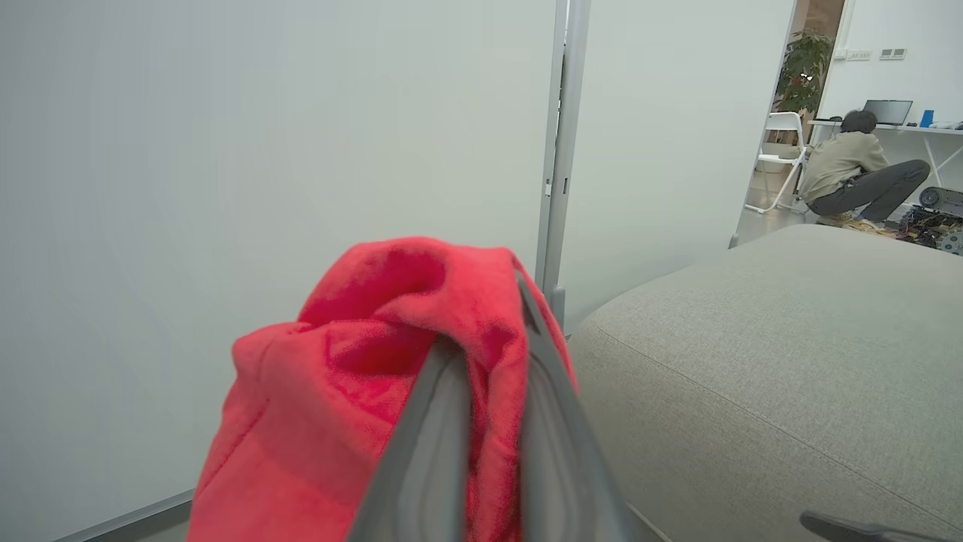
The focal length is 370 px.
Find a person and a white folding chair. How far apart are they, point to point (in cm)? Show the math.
Person: pixel (851, 162), depth ≈ 225.8 cm
White folding chair: pixel (784, 122), depth ≈ 250.0 cm
Offset in the image plane ≈ 42.8 cm
Depth offset = 250.0 − 225.8 = 24.2 cm
Total distance = √(offset in the image plane² + depth offset²) = √(42.8² + 24.2²) = 49.2 cm
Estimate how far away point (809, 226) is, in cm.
100.9
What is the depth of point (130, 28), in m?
0.346
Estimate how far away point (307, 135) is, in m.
0.481
